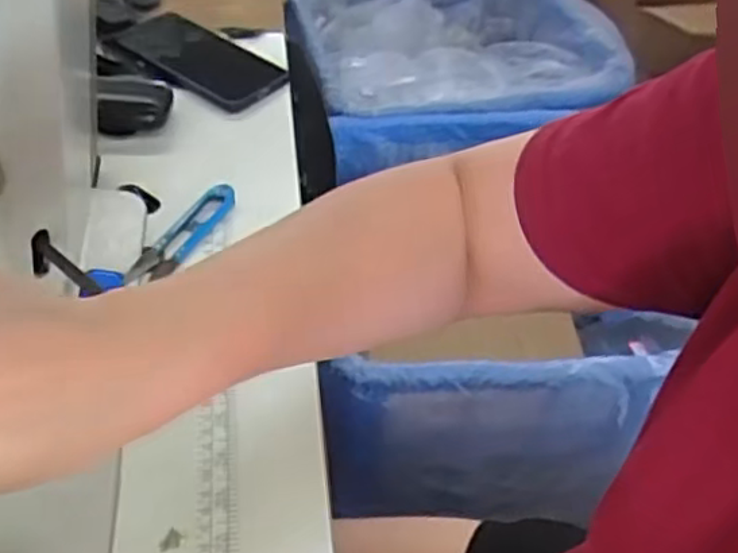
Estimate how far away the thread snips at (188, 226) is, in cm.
56.3
